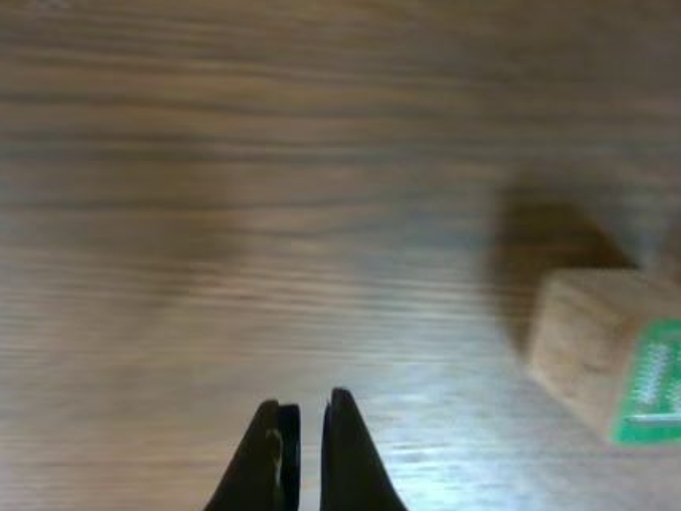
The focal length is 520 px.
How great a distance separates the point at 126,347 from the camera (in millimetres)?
114

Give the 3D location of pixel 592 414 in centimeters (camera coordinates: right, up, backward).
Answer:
(5.7, -3.6, -12.3)

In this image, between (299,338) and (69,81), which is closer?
(69,81)

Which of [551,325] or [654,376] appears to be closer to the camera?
[654,376]

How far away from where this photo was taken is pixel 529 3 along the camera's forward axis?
4.48 inches

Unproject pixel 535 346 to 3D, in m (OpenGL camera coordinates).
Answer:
(0.051, -0.024, -0.143)

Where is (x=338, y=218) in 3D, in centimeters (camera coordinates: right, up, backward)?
(-0.1, 0.8, -11.8)

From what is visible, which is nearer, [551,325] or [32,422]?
[32,422]

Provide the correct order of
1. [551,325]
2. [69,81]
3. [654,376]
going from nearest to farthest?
1. [69,81]
2. [654,376]
3. [551,325]

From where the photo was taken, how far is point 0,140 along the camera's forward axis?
9.4 centimetres

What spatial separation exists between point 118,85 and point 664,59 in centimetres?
12.3

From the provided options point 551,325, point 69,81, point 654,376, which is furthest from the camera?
point 551,325

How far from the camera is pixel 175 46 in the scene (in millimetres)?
97

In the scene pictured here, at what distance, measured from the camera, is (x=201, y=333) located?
0.387ft

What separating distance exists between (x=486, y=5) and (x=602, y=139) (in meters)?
0.044

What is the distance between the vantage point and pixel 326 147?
0.367ft

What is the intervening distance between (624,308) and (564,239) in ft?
0.079

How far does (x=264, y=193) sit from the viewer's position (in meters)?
0.112

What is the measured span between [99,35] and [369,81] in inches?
2.16

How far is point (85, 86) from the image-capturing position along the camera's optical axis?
0.312 feet

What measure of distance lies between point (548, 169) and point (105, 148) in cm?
10.1

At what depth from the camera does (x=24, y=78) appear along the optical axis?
0.302 ft

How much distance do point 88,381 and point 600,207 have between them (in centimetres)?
13.1
